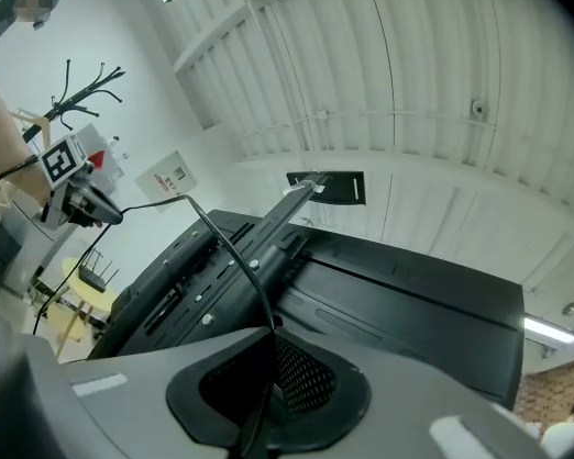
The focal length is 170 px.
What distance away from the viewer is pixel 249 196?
276.1 cm

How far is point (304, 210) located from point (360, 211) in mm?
784

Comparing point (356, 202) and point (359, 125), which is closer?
point (356, 202)

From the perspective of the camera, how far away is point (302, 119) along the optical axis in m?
1.468

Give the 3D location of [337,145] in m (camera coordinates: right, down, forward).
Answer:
(0.472, -0.788, 1.486)

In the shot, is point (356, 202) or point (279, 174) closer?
point (356, 202)

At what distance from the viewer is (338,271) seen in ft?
1.059

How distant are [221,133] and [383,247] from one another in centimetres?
243.7

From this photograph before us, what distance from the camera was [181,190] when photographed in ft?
5.795

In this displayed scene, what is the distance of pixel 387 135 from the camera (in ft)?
3.850

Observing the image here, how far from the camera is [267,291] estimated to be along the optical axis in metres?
0.205

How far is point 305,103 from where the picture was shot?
1347mm

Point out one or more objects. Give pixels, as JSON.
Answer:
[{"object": "cable", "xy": [222, 237]}]

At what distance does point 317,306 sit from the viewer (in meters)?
0.194

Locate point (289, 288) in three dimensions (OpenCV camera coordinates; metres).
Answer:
(0.005, 0.082, 0.225)

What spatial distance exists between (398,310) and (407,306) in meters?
0.017

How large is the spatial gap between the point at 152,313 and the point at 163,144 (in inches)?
78.40

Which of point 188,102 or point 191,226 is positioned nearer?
point 191,226
